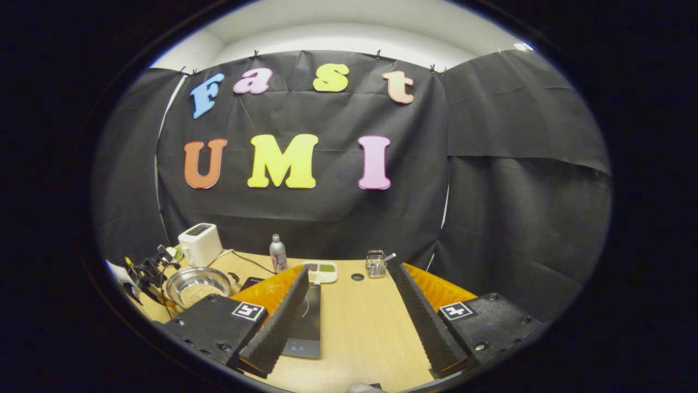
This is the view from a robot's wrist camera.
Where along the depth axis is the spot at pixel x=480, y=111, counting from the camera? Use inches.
Depth: 22.9 in.
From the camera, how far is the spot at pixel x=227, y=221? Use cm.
Somewhere near 78.4 cm.
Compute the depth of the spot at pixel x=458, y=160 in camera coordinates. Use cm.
Somewhere near 78.7 cm.
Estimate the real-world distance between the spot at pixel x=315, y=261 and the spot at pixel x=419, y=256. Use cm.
approx 59.2 cm
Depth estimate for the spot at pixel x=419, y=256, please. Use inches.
Approximately 36.7 in.
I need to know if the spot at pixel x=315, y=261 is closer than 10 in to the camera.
No.
